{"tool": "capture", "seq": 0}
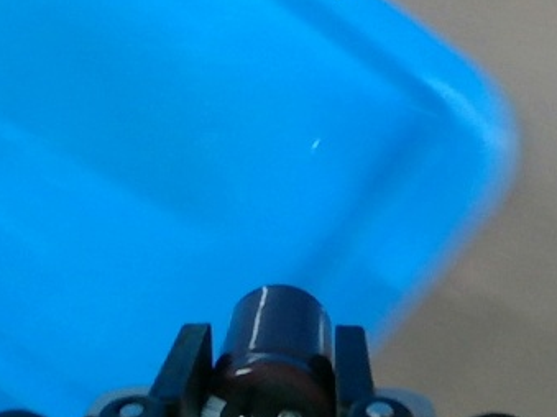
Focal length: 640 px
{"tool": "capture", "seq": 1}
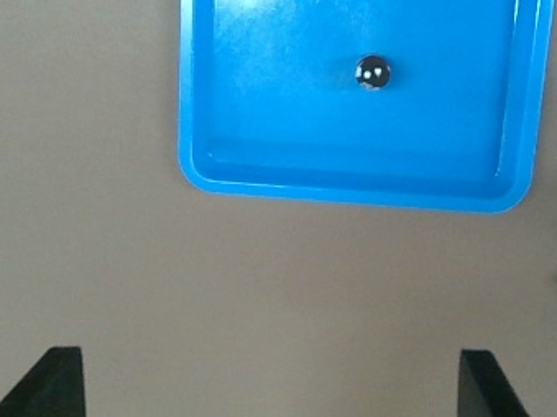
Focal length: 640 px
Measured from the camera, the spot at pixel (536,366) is 66.9 centimeters away.
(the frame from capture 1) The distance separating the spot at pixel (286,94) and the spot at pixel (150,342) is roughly 30.8 centimeters.
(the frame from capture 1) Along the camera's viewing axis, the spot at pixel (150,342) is 71.0 centimeters out.
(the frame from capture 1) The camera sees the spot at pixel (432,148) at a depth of 61.3 centimeters.
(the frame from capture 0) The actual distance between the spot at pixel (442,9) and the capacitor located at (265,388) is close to 15.9 centimeters.
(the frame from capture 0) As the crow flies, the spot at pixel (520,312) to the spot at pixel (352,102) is 11.4 centimeters.
